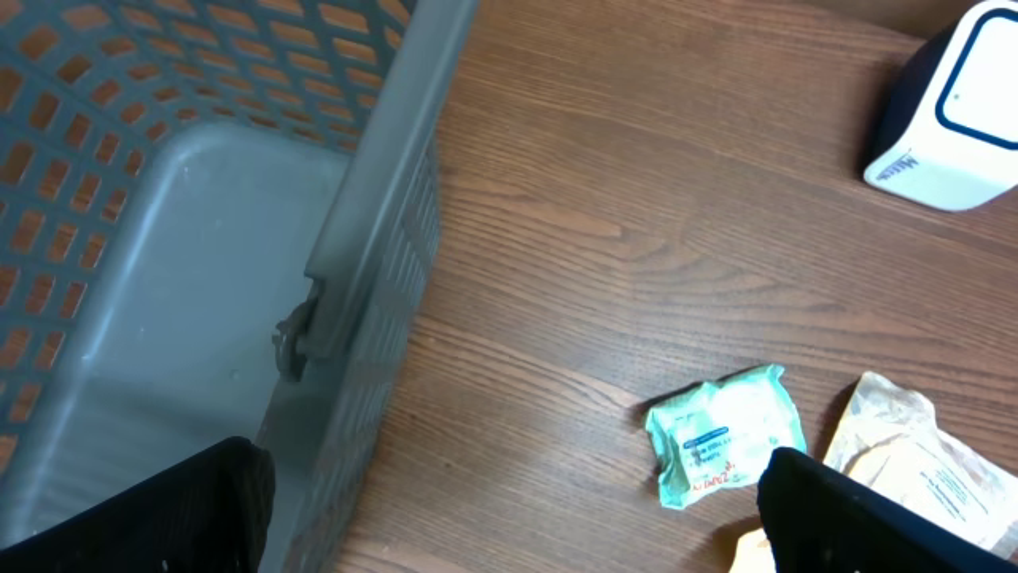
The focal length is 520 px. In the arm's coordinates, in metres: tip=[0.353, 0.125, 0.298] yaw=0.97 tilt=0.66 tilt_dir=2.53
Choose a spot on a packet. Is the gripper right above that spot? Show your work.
Packet: pixel (719, 427)
Where the gripper would land: (504, 412)
Gap right in the image ~ 0.154 m
Gap up in the image ~ -0.007 m
Image right, in the arm's axes = (cos(yaw), sin(yaw)) = (cos(0.97), sin(0.97)) = (0.565, 0.825)
Image up, in the arm's axes = (-sin(yaw), cos(yaw)) = (-0.825, 0.565)
Move = gap right * image right + gap up * image up = 0.154 * (0.565, 0.825) + (-0.007) * (-0.825, 0.565) = (0.093, 0.123) m
Target = tip + move = (0.353, 0.125) + (0.093, 0.123) = (0.446, 0.248) m
Distance to move = sqrt(0.093**2 + 0.123**2) = 0.154 m
Lined up (within 0.02 m)? 0.154 >= 0.02, so no
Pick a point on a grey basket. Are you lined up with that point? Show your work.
Grey basket: pixel (210, 214)
Where the gripper would land: (504, 412)
Gap right in the image ~ -0.229 m
Gap up in the image ~ 0.146 m
Image right, in the arm's axes = (cos(yaw), sin(yaw)) = (cos(0.97), sin(0.97)) = (0.565, 0.825)
Image up, in the arm's axes = (-sin(yaw), cos(yaw)) = (-0.825, 0.565)
Move = gap right * image right + gap up * image up = -0.229 * (0.565, 0.825) + 0.146 * (-0.825, 0.565) = (-0.250, -0.106) m
Target = tip + move = (0.353, 0.125) + (-0.250, -0.106) = (0.103, 0.019) m
Distance to move = sqrt((-0.250)**2 + (-0.106)**2) = 0.272 m
Lined up (within 0.02 m)? 0.272 >= 0.02, so no
